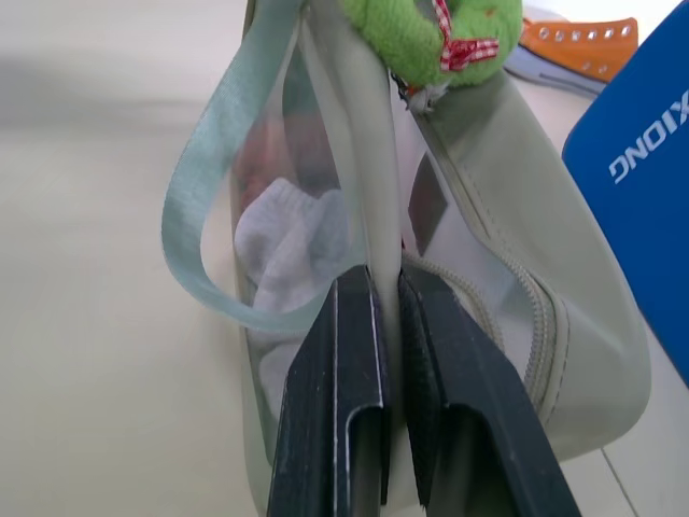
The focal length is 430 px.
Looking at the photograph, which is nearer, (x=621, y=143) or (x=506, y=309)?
(x=506, y=309)

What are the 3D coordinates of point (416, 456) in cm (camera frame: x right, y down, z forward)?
(1.3, 3.3, 7.1)

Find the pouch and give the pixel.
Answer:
[324, 206]

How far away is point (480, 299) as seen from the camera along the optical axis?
0.316 feet

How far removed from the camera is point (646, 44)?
0.328 m

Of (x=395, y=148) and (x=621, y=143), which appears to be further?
(x=621, y=143)

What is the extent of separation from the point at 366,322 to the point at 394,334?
0.015 metres

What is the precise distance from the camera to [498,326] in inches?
3.89

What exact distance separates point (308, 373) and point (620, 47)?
59.3 cm

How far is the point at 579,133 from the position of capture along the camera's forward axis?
38.5 centimetres

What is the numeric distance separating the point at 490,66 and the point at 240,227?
14.2 cm

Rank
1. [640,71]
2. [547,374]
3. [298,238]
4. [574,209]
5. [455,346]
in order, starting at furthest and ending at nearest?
[640,71], [298,238], [574,209], [547,374], [455,346]

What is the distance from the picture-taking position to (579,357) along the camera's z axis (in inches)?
3.62

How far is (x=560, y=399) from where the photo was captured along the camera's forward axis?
0.088 metres

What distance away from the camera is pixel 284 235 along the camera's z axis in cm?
20.1

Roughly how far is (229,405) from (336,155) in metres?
0.127

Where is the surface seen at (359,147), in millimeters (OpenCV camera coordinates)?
(5, -29, 109)

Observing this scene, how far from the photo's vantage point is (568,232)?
12.3 centimetres
